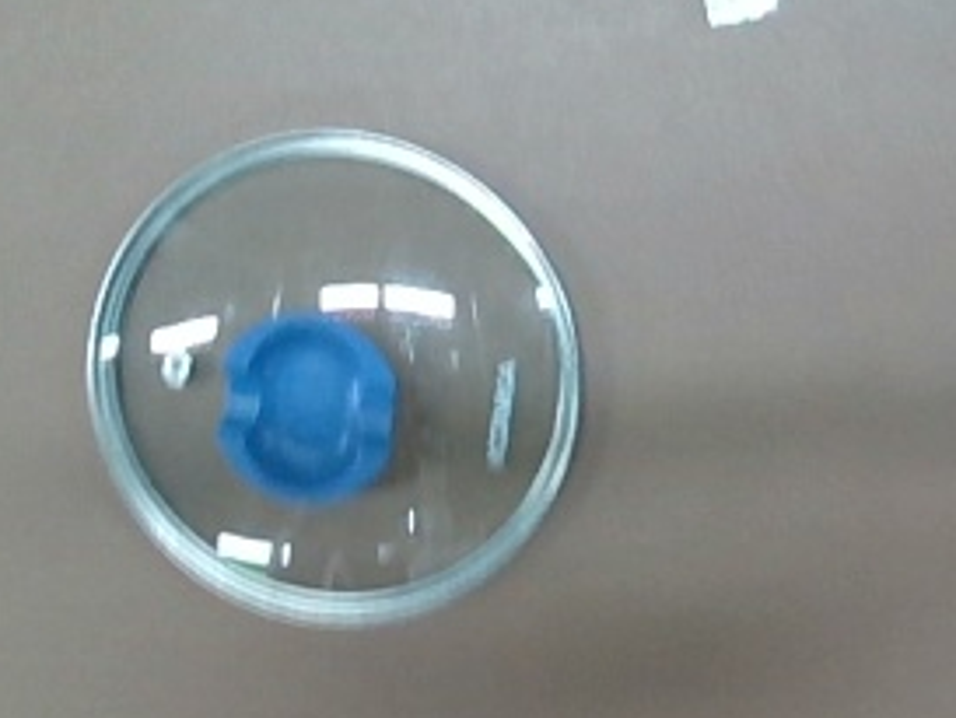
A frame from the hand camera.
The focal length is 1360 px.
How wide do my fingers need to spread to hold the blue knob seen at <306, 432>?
52 millimetres
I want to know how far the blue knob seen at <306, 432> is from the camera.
426 millimetres
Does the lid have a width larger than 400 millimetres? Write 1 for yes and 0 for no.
0
